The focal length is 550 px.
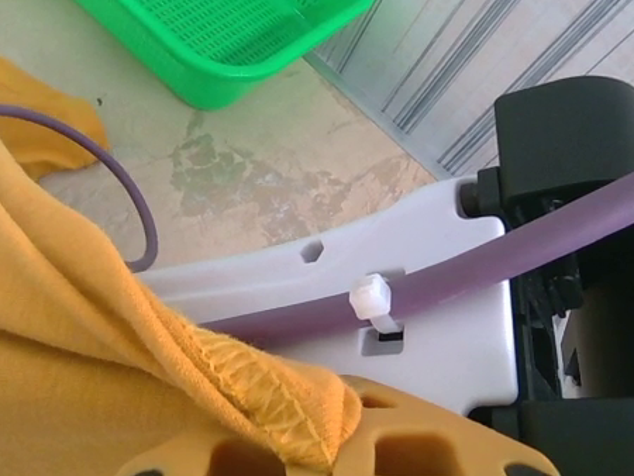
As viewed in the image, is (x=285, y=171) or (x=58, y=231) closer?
(x=58, y=231)

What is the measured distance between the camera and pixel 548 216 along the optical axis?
0.286 ft

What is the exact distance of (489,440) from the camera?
70 millimetres

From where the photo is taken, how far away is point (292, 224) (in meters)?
0.51

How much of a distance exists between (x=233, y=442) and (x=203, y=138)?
0.47 m

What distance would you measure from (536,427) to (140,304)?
0.194 ft

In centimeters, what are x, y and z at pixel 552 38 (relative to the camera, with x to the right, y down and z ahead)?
(22.5, -18.9, 50.4)

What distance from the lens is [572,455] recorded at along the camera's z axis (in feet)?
0.25

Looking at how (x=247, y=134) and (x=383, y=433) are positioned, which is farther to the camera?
(x=247, y=134)

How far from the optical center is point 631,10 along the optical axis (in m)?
0.45

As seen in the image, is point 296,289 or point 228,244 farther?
point 228,244

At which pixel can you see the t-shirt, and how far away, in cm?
(264, 396), 7.2 cm

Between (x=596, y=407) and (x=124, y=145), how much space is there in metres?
0.47

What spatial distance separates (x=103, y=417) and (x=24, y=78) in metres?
0.47

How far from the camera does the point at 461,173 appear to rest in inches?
26.29

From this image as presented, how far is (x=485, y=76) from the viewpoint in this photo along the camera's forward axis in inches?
22.41

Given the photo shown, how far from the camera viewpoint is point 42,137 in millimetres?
445

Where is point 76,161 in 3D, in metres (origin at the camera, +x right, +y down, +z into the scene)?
(-0.201, -0.064, 0.457)
